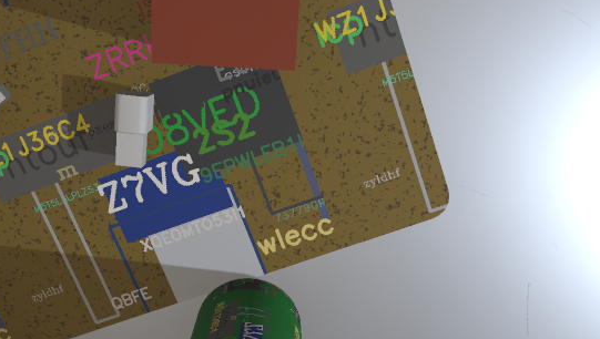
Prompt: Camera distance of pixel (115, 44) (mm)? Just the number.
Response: 257

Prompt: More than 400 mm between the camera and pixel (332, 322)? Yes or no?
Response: no

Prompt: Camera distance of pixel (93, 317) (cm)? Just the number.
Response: 28.9

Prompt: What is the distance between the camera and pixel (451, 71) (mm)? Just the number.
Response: 265

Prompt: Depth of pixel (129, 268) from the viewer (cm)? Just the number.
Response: 28.3

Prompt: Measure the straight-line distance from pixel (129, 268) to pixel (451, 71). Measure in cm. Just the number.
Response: 18.3

